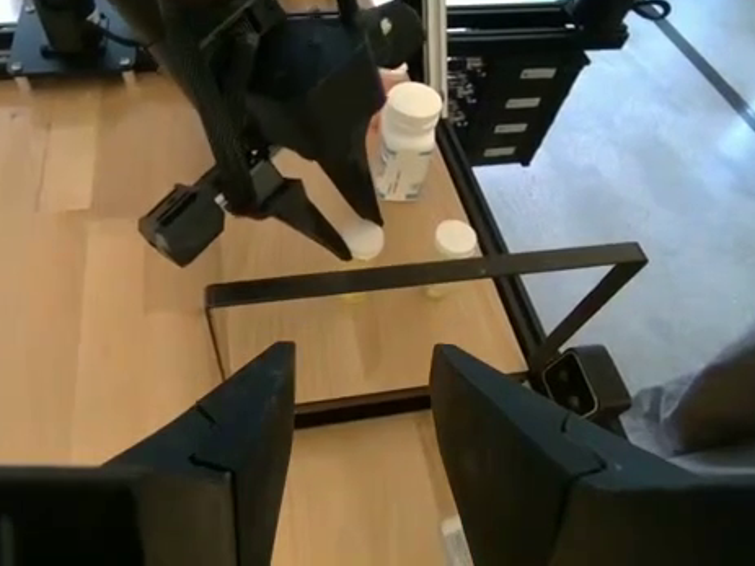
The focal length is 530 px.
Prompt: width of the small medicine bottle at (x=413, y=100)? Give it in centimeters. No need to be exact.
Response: About 4 centimeters across.

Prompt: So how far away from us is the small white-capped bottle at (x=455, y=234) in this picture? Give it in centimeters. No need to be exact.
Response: Somewhere near 34 centimeters.

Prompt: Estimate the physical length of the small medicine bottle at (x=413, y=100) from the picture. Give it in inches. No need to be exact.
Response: Around 4 inches, longest side.

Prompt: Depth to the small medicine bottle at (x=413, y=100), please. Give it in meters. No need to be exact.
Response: 0.37 meters or so.

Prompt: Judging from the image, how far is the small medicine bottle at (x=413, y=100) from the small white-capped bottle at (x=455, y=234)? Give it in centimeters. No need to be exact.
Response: They're about 10 centimeters apart.

